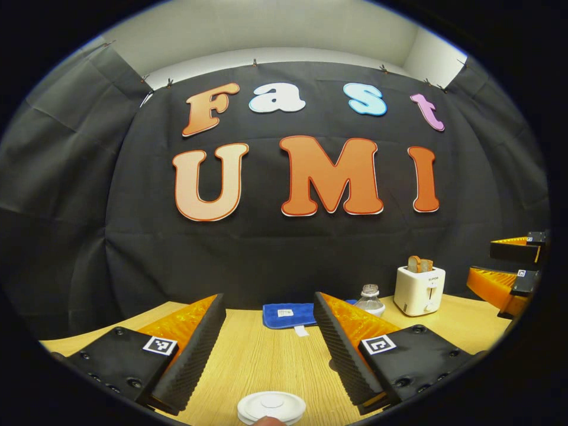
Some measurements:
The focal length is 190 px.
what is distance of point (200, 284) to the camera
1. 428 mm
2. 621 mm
2. 621 mm
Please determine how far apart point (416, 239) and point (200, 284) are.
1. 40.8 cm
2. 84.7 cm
2. 84.7 cm
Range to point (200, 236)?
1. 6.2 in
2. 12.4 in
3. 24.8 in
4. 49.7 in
3. 24.8 in
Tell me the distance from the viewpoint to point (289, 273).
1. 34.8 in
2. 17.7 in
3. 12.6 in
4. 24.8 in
4. 24.8 in
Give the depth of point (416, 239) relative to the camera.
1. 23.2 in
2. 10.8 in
1. 23.2 in
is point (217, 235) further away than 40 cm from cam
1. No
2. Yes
2. Yes
